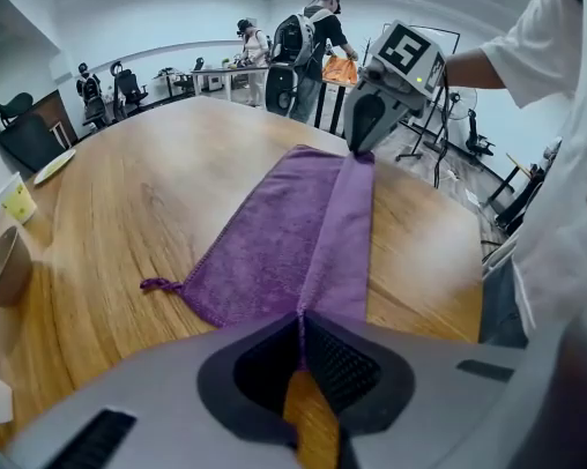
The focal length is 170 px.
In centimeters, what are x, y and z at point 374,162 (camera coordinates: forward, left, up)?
(28.5, -14.9, 13.2)

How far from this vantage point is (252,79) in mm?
2453

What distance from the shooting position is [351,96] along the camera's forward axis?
219 millimetres

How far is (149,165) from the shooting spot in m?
0.227

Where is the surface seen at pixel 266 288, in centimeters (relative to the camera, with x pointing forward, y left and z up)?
(13.3, 2.1, -4.2)

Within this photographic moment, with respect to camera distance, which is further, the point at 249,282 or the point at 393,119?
the point at 393,119

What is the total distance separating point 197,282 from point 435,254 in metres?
0.247

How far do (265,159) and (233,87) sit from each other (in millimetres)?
5228

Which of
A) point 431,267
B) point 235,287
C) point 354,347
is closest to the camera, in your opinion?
point 354,347

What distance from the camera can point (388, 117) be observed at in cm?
20.0

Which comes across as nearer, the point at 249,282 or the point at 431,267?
the point at 249,282

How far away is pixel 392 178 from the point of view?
0.859 ft

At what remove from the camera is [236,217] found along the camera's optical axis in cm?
17.4

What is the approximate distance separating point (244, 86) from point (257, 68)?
2424mm

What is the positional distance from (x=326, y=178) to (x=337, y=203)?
5.4 cm

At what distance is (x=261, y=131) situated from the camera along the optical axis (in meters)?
0.326

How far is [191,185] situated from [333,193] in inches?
7.19

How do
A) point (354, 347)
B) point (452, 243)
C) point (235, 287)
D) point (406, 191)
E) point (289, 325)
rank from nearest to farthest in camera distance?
point (354, 347)
point (289, 325)
point (235, 287)
point (452, 243)
point (406, 191)

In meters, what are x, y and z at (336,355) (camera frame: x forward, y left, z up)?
(0.072, -0.020, -0.058)

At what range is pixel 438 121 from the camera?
8.533ft

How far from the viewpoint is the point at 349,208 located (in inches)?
7.71

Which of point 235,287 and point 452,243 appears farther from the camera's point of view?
point 452,243

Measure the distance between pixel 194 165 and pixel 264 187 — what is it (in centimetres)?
12.2
